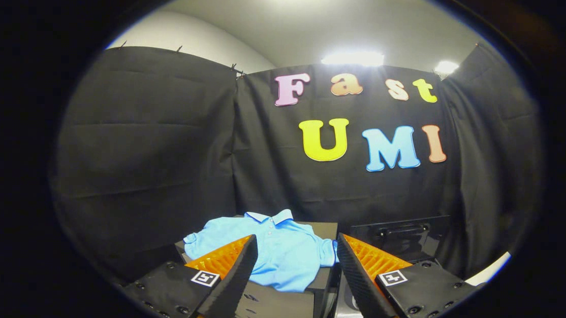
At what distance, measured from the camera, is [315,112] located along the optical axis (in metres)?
1.114

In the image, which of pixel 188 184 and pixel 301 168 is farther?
pixel 301 168

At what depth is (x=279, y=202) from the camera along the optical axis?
106.6cm

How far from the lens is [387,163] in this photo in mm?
890

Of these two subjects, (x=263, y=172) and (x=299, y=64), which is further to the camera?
(x=299, y=64)

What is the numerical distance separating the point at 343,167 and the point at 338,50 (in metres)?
2.739

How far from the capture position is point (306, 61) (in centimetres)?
268.4

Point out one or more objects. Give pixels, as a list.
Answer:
- black box [286, 307]

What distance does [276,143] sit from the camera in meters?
1.123

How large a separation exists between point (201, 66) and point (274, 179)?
1.117 meters

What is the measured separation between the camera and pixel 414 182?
80.4cm

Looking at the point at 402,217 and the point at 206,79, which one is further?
the point at 206,79

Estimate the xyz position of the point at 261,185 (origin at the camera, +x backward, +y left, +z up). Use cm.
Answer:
(-109.3, 14.3, -20.0)

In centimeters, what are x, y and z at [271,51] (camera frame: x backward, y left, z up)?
(-233.8, 27.1, 218.6)

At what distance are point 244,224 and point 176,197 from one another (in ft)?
1.896

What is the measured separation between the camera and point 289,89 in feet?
3.913

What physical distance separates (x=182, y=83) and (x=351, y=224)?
4.914 ft

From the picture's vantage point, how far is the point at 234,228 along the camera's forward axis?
41.7 centimetres
